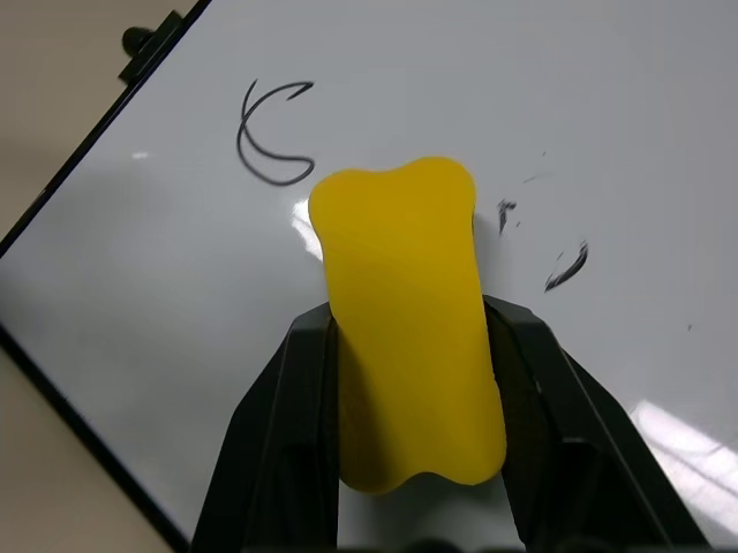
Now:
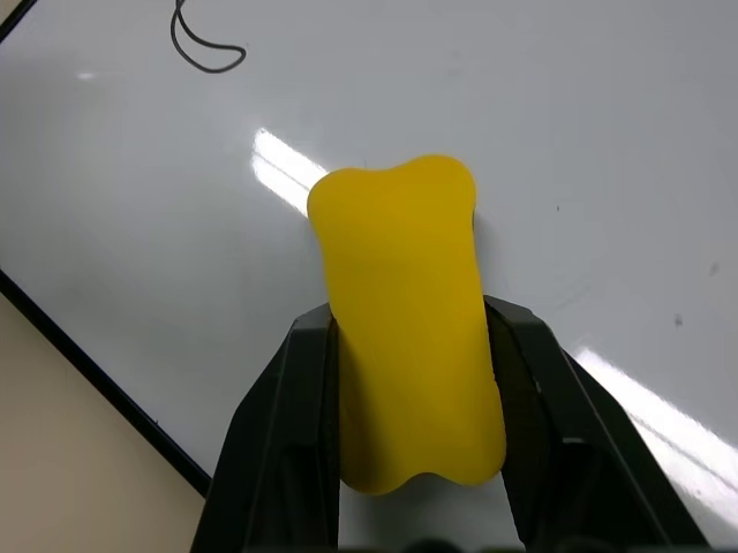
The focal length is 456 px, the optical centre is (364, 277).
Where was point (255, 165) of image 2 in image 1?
hidden
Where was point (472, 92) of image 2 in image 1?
[579, 204]
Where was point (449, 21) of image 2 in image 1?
[543, 128]
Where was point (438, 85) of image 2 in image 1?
[540, 198]
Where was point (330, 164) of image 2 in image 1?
hidden
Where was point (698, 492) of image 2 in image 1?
out of view
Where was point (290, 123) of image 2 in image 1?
hidden
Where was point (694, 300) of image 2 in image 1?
out of view
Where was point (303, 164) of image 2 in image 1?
hidden
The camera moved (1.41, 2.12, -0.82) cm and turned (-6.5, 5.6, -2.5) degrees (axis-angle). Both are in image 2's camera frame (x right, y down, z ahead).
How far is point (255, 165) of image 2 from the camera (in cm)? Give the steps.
In image 1: hidden, so can't triangulate
Depth by eye ~ 12.7 cm
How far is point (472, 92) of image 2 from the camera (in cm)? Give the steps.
In image 1: (579, 204)
Lens distortion: small
Without the rotation = (579, 204) rotated by (6.5, -5.6, 2.5) degrees = (535, 162)
Parallax in y = 162 - 92 = 70 px
Pixels from centre = 162 - 277 = -115 px
Depth = (focal length * move down - pixels from centre * move ahead) / parallax = (456 * 2.12 - (-115) * (-0.82)) / 70 = (966.72 - 94.3) / 70 = 872.42 / 70 = 12.5 cm
